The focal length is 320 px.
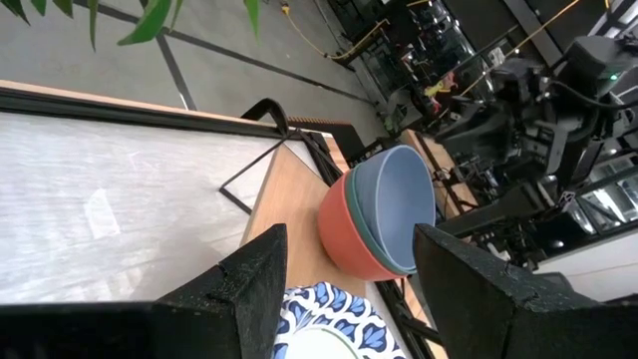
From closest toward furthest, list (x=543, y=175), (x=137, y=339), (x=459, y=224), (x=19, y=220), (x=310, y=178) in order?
1. (x=137, y=339)
2. (x=19, y=220)
3. (x=543, y=175)
4. (x=310, y=178)
5. (x=459, y=224)

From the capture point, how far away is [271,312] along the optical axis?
86 mm

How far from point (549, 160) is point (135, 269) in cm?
49.4

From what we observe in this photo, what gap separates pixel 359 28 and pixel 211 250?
16.864 ft

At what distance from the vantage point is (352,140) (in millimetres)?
3623

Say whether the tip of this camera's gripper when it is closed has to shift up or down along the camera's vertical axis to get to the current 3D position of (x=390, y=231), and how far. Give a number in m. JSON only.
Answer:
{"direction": "down", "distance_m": 0.048}

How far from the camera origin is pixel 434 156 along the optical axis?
2237mm

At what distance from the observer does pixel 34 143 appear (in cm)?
36.1

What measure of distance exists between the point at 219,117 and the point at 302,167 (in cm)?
24.3

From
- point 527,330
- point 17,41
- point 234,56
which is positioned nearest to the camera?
point 527,330

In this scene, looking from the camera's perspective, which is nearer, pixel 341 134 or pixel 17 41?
pixel 17 41

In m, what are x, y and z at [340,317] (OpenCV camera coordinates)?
(0.017, 0.130, 0.311)

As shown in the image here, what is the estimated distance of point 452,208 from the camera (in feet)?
6.704

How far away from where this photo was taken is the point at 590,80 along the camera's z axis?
1.212 ft

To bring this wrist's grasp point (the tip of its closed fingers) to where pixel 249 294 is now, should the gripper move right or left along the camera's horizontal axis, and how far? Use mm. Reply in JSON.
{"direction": "left", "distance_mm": 25}

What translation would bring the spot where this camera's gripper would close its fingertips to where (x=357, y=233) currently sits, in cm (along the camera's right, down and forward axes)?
(2.8, 3.7, 24.5)

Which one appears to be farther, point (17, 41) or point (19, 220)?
point (17, 41)

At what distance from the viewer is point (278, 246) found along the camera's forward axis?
90 mm

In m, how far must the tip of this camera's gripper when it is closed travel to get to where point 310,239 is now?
0.301

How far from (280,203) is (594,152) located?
1.535ft

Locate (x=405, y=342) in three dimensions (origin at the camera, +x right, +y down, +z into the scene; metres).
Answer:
(0.191, 0.368, 0.740)

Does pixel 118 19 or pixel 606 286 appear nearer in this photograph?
pixel 118 19

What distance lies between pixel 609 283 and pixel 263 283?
4.981 meters

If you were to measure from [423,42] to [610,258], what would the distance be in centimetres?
343.9

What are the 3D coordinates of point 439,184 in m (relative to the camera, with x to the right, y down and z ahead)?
(0.739, 0.014, 2.044)

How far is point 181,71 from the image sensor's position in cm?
212.0

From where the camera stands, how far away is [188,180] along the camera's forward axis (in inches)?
20.02
